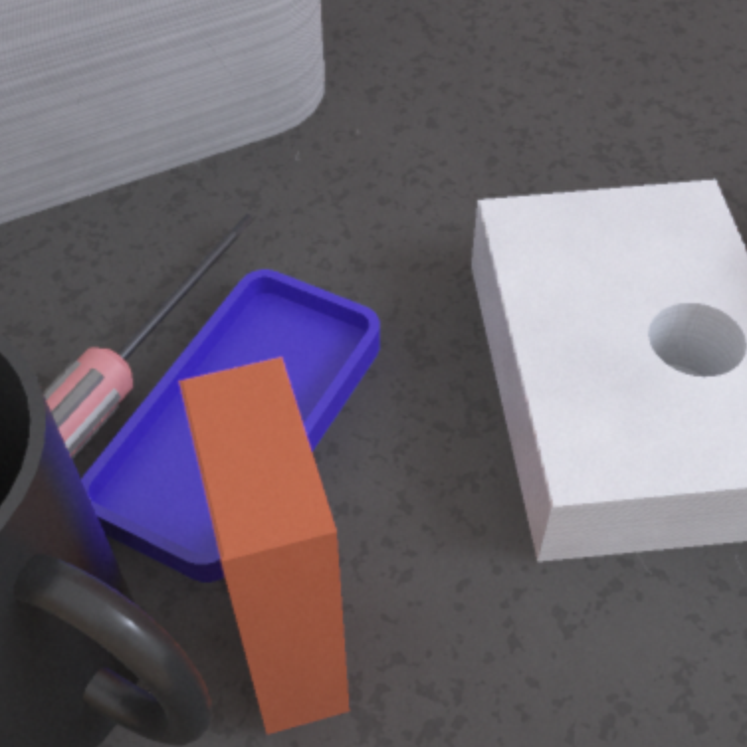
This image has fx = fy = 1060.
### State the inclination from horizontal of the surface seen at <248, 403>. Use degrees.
0

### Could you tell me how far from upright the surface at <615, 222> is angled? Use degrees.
90

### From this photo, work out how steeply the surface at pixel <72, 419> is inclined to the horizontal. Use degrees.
52

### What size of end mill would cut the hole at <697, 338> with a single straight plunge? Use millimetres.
28

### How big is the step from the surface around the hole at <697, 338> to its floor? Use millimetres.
30

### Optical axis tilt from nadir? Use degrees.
38

